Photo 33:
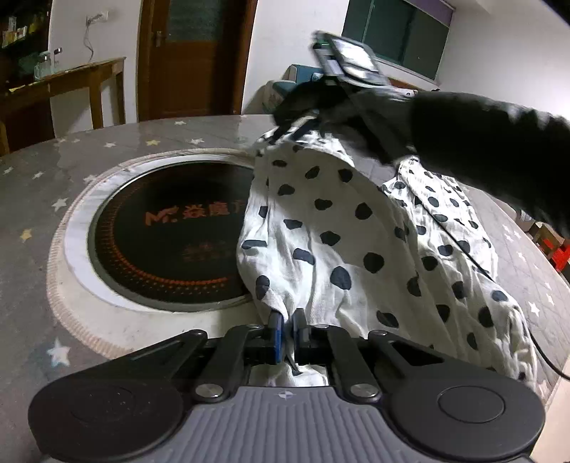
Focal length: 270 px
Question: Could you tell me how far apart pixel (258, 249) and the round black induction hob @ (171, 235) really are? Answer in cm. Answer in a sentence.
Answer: I get 8.9 cm.

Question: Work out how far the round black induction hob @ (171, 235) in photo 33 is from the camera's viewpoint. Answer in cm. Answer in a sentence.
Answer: The camera is 22.7 cm from the round black induction hob @ (171, 235) in photo 33.

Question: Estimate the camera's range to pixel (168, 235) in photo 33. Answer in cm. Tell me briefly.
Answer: 22.6 cm.

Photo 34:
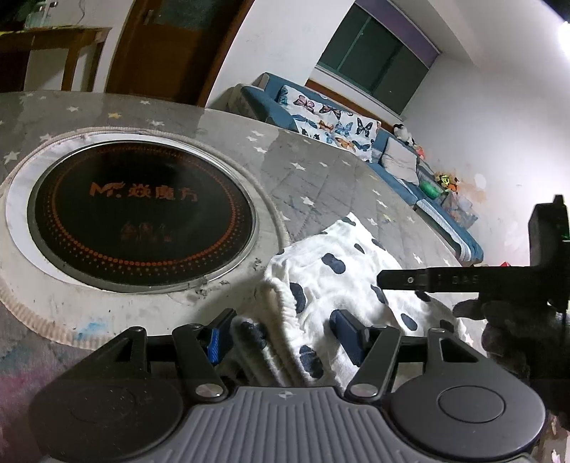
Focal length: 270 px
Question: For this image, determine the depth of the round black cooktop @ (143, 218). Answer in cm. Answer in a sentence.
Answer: Its depth is about 20.1 cm.

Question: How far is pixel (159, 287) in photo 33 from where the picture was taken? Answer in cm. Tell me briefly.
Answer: 18.3 cm or so.

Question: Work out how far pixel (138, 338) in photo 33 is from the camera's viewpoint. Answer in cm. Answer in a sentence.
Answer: Pixel (138, 338) in photo 33 sits about 14.8 cm away.

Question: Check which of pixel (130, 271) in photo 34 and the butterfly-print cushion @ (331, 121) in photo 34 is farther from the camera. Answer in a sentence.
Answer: The butterfly-print cushion @ (331, 121) in photo 34 is the more distant one.

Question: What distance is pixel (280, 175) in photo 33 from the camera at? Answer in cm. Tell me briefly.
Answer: Depth: 27.5 cm.

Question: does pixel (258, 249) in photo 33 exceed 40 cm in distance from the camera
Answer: no

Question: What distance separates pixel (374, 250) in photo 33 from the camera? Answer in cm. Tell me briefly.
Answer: Estimated at 21.7 cm.

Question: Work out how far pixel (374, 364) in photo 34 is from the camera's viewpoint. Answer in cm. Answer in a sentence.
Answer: Pixel (374, 364) in photo 34 sits about 7.2 cm away.

